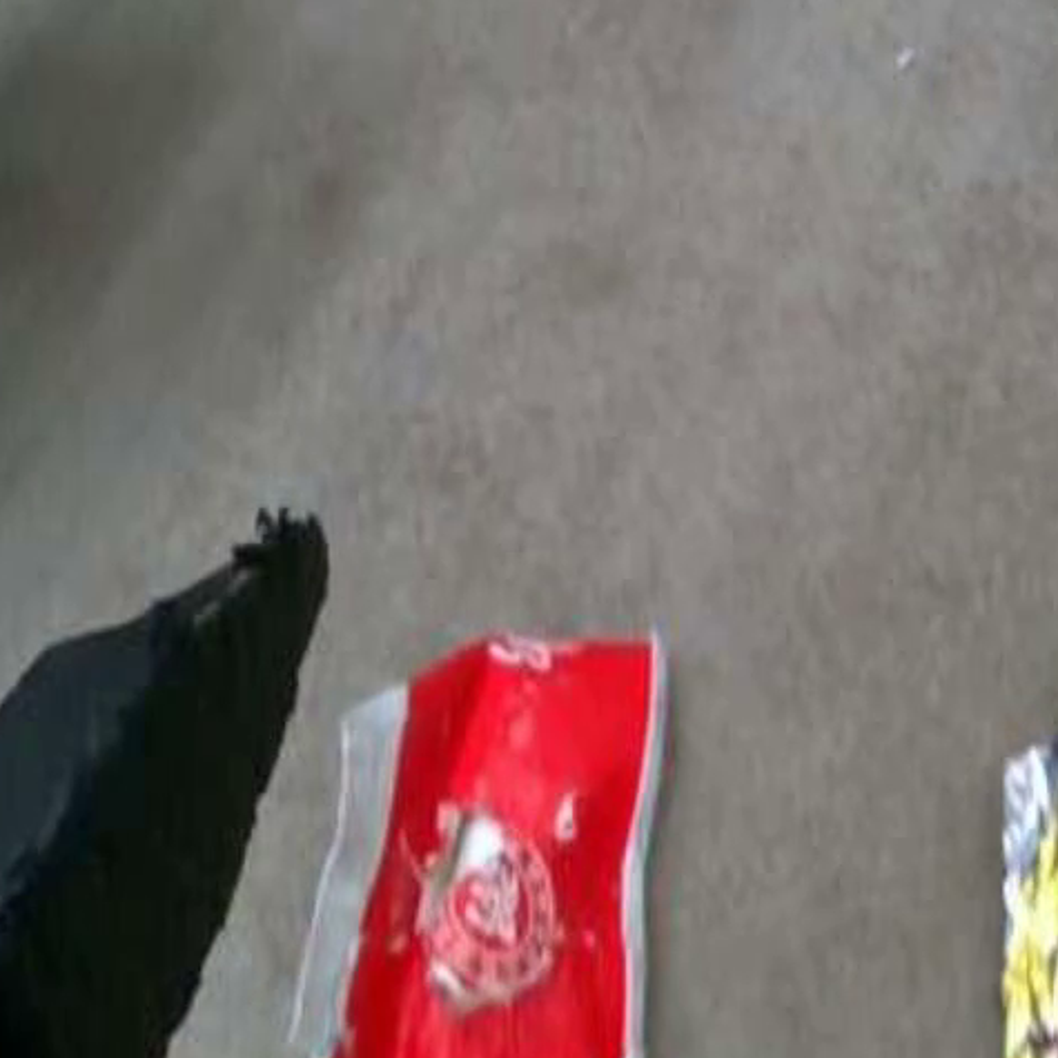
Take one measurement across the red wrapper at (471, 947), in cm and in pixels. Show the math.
Real size: about 9.4 cm
Edge pixels: (310, 937), (641, 958)
Size in pixels = sqrt((641 - 310)^2 + (958 - 937)^2) = 332 px
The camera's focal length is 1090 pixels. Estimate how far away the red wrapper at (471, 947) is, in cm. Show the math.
Depth = focal length * real size / size in pixels = 1090 * 9.4 / 332 = 30.9 cm
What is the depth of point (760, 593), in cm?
38.2
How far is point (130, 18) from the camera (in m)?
0.66
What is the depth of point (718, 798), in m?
0.35
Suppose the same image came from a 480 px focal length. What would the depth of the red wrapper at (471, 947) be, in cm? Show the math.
Depth = focal length * real size / size in pixels = 480 * 9.4 / 332 = 13.6 cm
